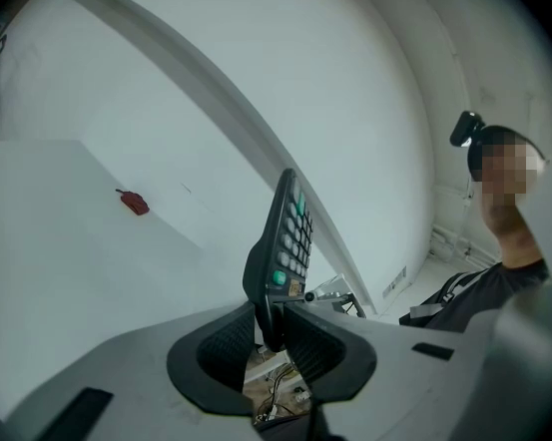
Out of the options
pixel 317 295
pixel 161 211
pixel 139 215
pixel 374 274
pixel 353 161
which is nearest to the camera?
pixel 317 295

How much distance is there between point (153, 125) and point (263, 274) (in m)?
0.796

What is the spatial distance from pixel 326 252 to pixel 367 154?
0.727m

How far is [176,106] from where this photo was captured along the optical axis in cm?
49.4

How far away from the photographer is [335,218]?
0.839m

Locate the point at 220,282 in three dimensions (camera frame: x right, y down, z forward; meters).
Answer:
(-0.308, 0.346, 0.758)

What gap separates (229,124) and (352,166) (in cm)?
65.7

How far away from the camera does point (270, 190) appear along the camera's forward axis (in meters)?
0.784

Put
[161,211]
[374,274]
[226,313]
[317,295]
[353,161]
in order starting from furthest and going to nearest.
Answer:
[374,274]
[353,161]
[161,211]
[317,295]
[226,313]

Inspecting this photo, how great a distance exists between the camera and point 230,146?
642mm

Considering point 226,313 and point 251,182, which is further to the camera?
point 251,182

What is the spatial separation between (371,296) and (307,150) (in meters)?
1.763

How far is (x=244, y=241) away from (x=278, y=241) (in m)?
0.761

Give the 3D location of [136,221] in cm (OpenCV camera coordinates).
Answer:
(-55.8, -0.3, 46.5)

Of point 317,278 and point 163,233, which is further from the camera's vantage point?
point 317,278

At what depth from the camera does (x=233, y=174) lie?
2.270 feet

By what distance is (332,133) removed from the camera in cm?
66.0

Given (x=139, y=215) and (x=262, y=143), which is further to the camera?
(x=262, y=143)

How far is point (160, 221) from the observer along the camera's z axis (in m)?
0.606

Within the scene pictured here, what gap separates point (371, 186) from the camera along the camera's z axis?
86.5 cm

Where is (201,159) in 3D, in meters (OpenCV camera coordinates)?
(-0.335, -0.285, 0.618)

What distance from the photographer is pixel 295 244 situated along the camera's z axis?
12.3 cm

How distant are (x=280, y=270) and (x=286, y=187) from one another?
0.065m
